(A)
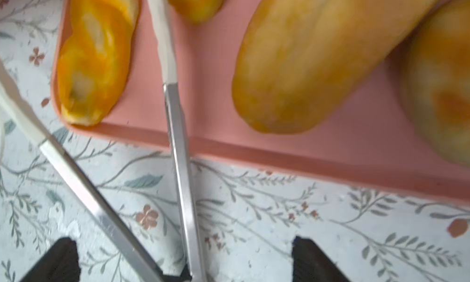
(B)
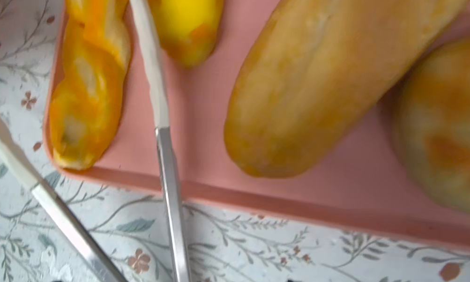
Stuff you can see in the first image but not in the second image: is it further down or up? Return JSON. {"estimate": "down"}
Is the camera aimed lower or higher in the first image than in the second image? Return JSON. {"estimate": "lower"}
